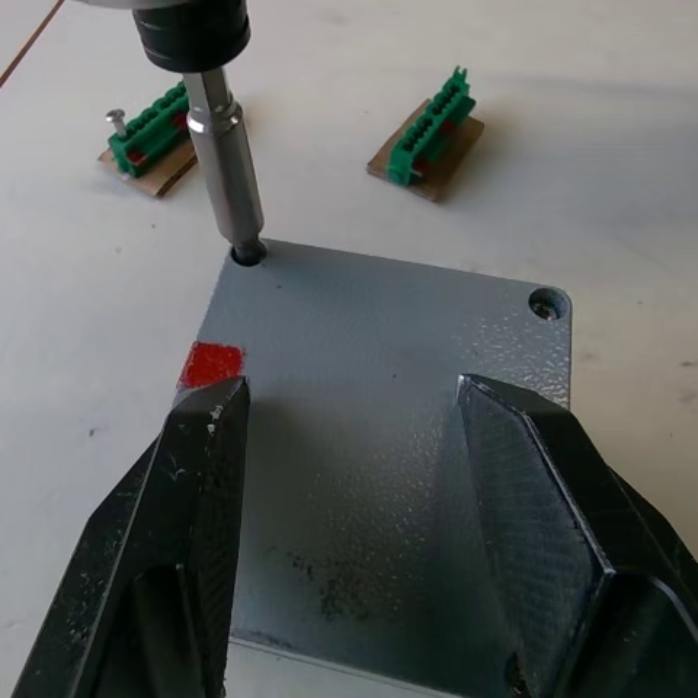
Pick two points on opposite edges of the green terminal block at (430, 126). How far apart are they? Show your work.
Real size ≈ 1.4 cm
Endpoints: (418, 117), (450, 142)
Size in the image = √((450 - 418)² + (142 - 117)²) = 41 px
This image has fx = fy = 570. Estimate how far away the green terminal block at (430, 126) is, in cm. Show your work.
Depth = focal length · real size / size in the image = 570 · 1.4 / 41 = 19.5 cm
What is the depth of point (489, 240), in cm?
18.8
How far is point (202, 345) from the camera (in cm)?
11.0
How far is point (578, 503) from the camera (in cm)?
6.2
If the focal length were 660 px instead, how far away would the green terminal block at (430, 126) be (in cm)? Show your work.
Depth = focal length · real size / size in the image = 660 · 1.4 / 41 = 22.5 cm
